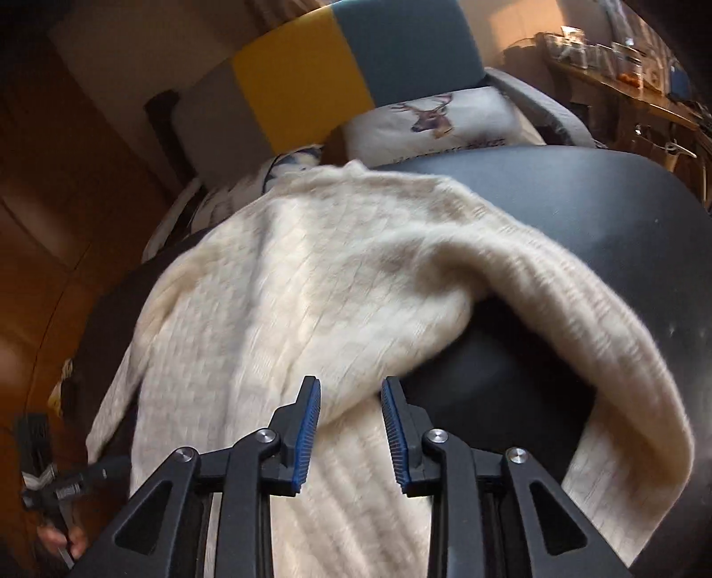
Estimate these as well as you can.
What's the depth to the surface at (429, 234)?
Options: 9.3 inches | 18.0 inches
9.3 inches
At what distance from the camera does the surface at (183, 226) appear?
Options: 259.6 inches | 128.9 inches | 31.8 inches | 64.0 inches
31.8 inches
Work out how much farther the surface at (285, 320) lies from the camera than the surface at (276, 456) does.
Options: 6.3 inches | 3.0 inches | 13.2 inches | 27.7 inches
6.3 inches
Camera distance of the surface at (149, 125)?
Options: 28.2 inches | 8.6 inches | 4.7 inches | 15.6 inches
28.2 inches
